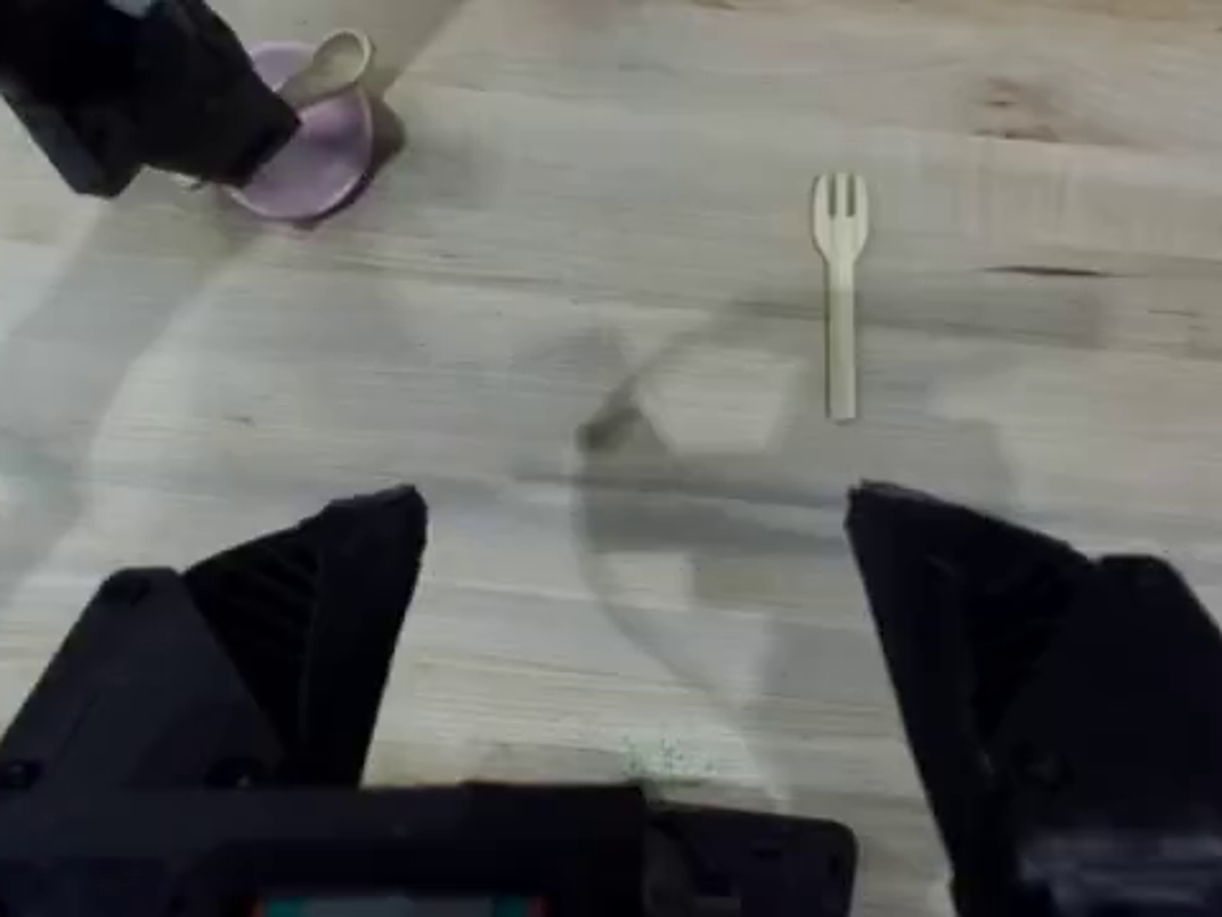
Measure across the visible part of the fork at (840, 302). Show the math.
True size ≈ 11.4 cm
Edges: (840, 174), (840, 421)
Apparent size = 421 - 174 = 247 px
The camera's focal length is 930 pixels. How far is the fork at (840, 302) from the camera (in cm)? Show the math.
Depth = focal length × true size / apparent size = 930 × 11.4 / 247 = 42.9 cm
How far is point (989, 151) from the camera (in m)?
0.426
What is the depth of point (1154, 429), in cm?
43.6
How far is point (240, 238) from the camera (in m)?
0.443
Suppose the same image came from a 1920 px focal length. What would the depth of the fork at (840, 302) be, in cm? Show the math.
Depth = focal length × true size / apparent size = 1920 × 11.4 / 247 = 88.6 cm
